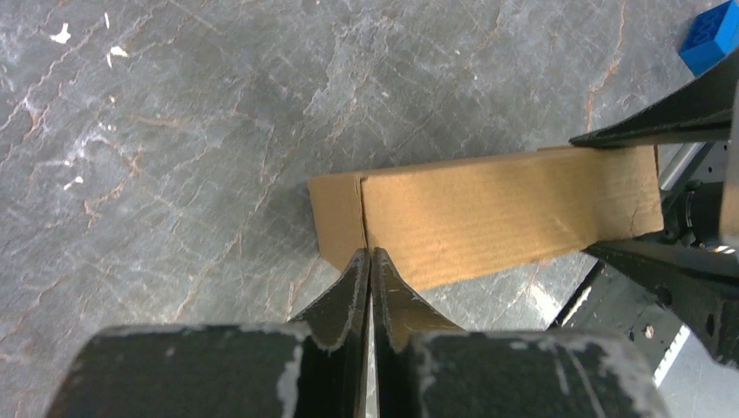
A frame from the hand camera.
From the fingertips, the distance to the blue block comes to 44 centimeters.
From the fingertips, the distance to the box at column 473, row 217 comes to 5 centimeters.
